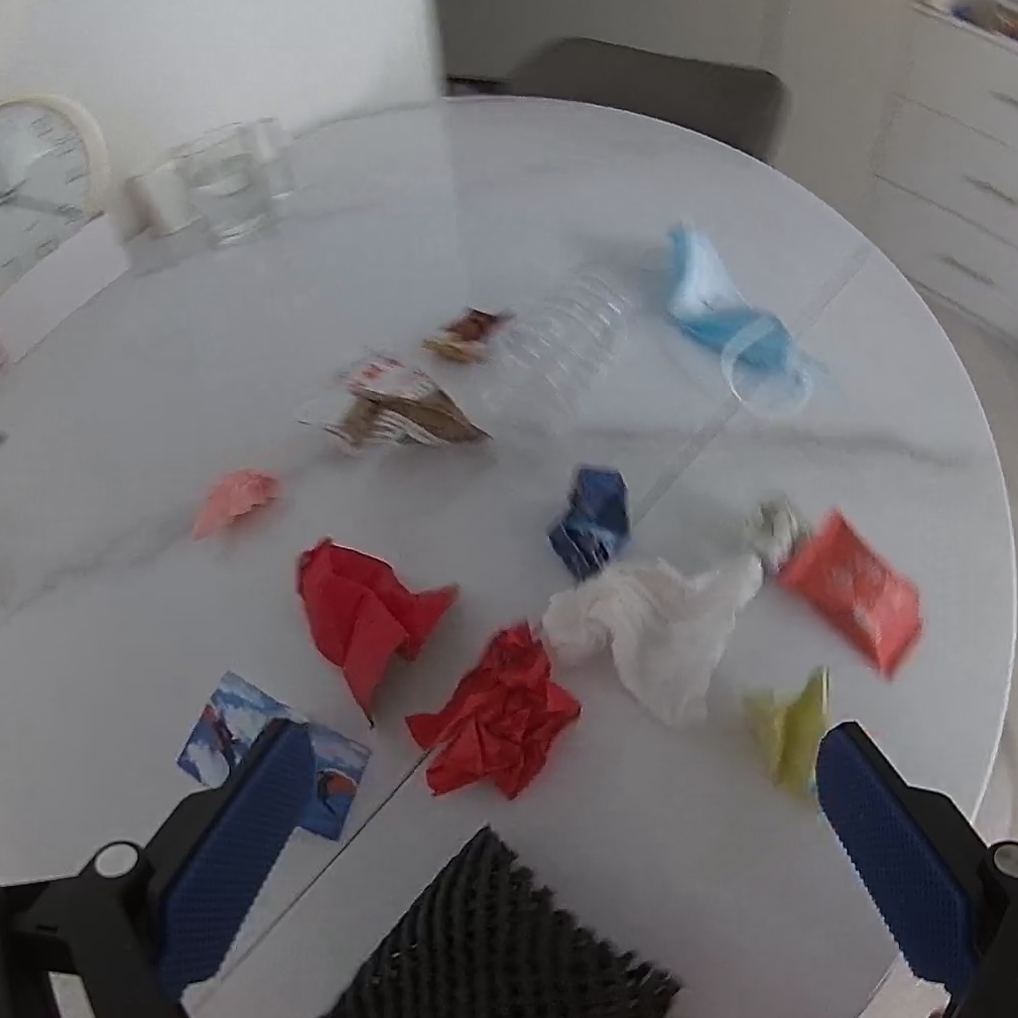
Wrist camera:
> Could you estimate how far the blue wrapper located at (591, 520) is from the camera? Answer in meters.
0.320 meters
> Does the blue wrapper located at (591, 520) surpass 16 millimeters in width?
Yes
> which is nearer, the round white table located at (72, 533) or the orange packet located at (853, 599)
The orange packet
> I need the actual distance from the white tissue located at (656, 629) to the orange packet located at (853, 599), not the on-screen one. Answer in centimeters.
10.3 centimeters
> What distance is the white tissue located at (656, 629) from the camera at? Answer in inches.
11.6 inches
